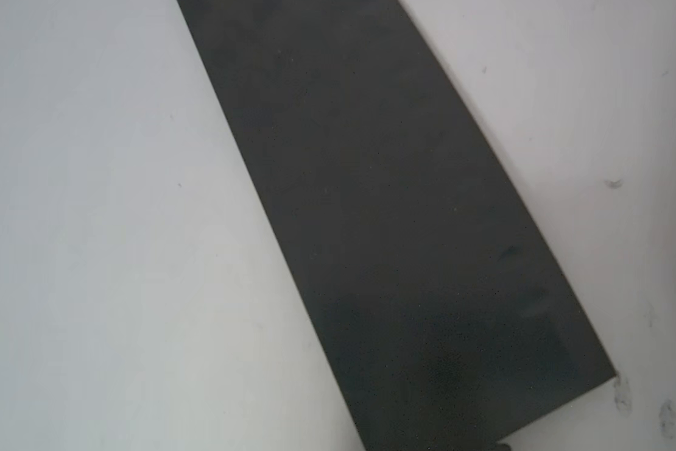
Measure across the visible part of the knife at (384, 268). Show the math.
Physical span ≈ 7.0 cm
Edge pixels: (303, 301), (527, 211)
Span in pixels = √((527 - 303)² + (301 - 211)²) = 241 px
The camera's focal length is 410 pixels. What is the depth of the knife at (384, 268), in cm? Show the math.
Depth = focal length × physical span / span in pixels = 410 × 7.0 / 241 = 11.9 cm
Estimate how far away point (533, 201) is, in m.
0.119
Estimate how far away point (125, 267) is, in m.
0.135
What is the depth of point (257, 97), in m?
0.135
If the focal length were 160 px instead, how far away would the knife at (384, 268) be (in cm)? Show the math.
Depth = focal length × physical span / span in pixels = 160 × 7.0 / 241 = 4.6 cm
